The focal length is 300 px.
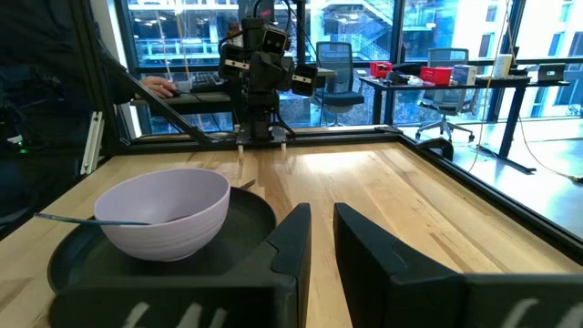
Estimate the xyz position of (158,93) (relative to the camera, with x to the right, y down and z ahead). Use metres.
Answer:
(-0.546, -0.279, 1.152)

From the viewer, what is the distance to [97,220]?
29.8 cm

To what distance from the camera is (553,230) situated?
391 millimetres

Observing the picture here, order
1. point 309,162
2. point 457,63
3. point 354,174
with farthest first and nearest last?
point 457,63
point 309,162
point 354,174

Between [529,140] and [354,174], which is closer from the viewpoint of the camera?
[354,174]

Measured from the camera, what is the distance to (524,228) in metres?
0.418

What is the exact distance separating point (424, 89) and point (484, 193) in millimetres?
2172

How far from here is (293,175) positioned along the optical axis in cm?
59.6

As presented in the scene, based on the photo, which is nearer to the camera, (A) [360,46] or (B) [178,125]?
(B) [178,125]

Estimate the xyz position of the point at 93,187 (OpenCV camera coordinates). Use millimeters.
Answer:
(-387, 43, 555)

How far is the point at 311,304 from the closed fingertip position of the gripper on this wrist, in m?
0.223

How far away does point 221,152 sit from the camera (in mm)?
732

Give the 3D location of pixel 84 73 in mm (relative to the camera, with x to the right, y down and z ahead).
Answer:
(-468, -200, 641)

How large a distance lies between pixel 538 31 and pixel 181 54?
443.6cm

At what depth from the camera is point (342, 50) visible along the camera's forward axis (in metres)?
3.498

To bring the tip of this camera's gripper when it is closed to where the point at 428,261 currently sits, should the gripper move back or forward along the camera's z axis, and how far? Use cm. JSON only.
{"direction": "back", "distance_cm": 4.5}

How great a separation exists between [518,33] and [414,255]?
4.827 m

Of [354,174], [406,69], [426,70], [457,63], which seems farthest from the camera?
[457,63]

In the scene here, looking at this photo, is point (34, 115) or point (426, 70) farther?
point (426, 70)

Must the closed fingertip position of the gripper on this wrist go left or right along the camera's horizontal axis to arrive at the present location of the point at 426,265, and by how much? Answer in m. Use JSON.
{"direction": "right", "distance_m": 0.017}

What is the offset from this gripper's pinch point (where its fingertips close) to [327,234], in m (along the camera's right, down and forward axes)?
(0.031, 0.078, 0.298)

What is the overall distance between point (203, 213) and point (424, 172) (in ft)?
1.548

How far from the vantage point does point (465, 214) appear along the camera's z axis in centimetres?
45.2

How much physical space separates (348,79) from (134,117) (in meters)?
2.463

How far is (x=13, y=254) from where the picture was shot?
0.370 m

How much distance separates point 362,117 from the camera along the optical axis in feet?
11.824

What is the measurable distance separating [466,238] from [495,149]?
11.815ft
